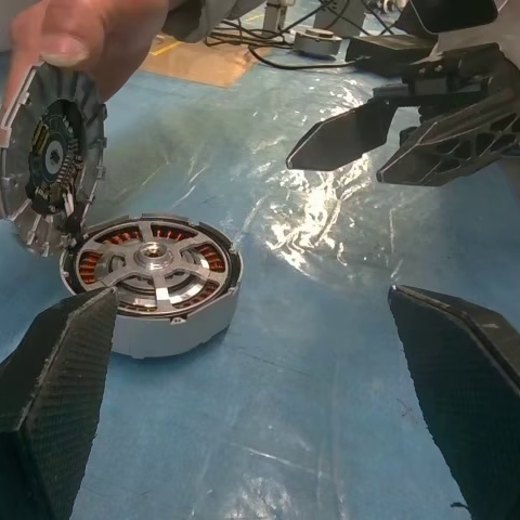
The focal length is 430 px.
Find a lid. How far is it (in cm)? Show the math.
Position in the image: (49, 157)
Edge pixels: (34, 251), (66, 71)
Span in pixels = sqrt((66 - 34)^2 + (251 - 71)^2) = 183 px
Real span: about 8.1 cm
Distance = focal length * real span / span in pixels = 430 * 8.1 / 183 = 19.0 cm
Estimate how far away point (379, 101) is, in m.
0.245
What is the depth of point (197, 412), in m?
0.184
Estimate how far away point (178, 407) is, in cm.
18.4
